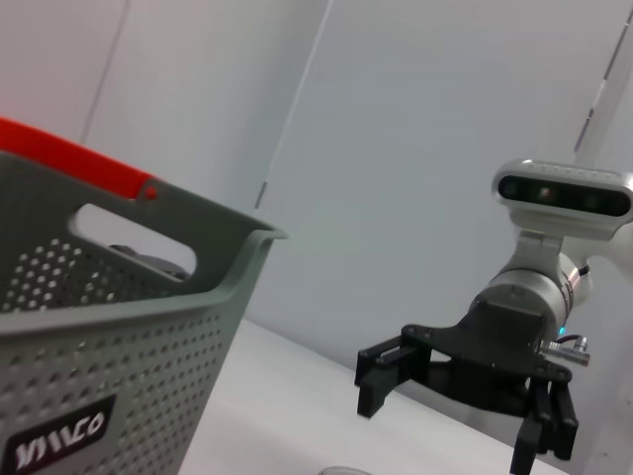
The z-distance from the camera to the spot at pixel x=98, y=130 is 55.9 centimeters.
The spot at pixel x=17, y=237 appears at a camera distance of 46.0 centimeters.
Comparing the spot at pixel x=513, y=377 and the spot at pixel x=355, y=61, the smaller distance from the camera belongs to the spot at pixel x=513, y=377.
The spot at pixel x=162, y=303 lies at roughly 26.4 centimeters from the camera.
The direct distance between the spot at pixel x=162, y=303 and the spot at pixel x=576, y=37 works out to 72.8 centimeters.
